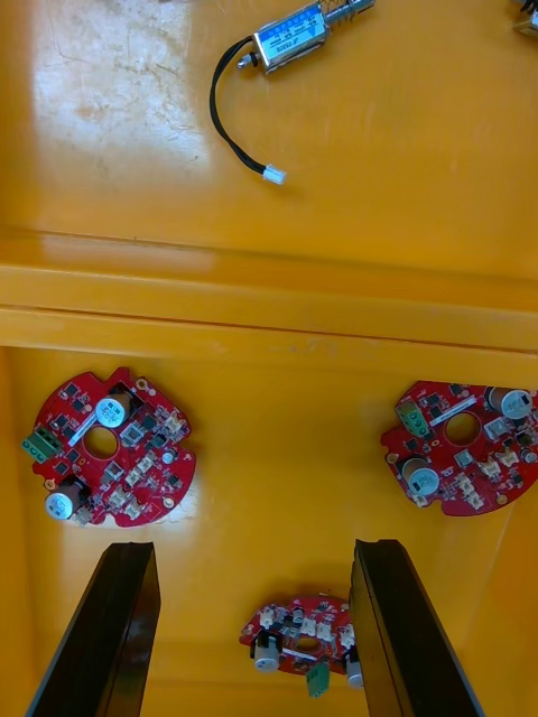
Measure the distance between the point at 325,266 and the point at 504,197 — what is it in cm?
9.4

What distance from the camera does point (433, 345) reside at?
0.168m

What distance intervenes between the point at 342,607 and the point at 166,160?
0.907 feet

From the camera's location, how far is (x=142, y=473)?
240mm

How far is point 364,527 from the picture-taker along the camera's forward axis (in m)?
0.273

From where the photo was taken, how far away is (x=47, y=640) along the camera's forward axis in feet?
0.985

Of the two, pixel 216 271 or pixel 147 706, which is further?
pixel 147 706

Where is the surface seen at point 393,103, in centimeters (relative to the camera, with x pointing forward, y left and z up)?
(19.9, -6.2, 11.1)

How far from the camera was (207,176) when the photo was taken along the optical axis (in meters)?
0.207

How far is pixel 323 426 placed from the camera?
9.83 inches

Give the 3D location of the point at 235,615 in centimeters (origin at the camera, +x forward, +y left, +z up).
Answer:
(29.4, 1.5, -18.1)

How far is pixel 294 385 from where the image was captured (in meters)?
0.242

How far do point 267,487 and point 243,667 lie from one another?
0.503 feet

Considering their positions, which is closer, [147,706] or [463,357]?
[463,357]

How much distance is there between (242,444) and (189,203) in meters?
0.133

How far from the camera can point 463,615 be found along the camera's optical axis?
0.299 m

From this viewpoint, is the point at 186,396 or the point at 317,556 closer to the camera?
the point at 186,396

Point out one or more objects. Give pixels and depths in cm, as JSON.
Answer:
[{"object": "round red circuit board", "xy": [305, 639], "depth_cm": 29.2}]
